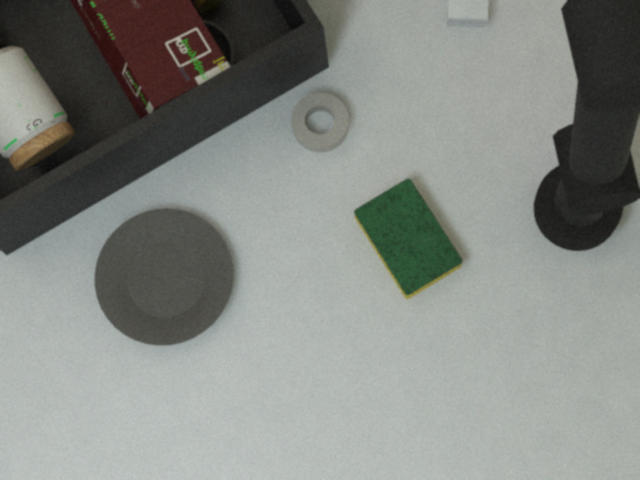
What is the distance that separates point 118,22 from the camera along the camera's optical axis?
4.971 feet

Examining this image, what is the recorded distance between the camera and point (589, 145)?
1257 mm

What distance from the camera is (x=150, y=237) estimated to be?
1579 mm

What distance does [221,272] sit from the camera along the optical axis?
5.120 feet

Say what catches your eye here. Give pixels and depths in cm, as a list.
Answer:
- block (467, 13): 160.2 cm
- plate (163, 277): 157.2 cm

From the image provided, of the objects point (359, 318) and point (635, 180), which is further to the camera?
point (359, 318)

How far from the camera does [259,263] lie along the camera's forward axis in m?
1.575

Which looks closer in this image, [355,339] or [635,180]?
[635,180]

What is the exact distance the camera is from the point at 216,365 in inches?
61.11

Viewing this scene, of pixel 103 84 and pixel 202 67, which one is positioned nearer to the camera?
pixel 202 67

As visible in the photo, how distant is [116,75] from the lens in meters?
1.561

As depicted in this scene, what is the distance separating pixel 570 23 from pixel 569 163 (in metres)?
0.326

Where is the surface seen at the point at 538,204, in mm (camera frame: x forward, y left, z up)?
(1539, -225, 37)

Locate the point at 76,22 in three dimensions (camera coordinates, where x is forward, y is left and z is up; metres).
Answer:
(1.644, 0.268, 0.239)

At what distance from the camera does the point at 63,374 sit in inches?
61.36

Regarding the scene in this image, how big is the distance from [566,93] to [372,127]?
211mm

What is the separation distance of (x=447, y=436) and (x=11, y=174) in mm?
542

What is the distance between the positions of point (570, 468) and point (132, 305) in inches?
18.93
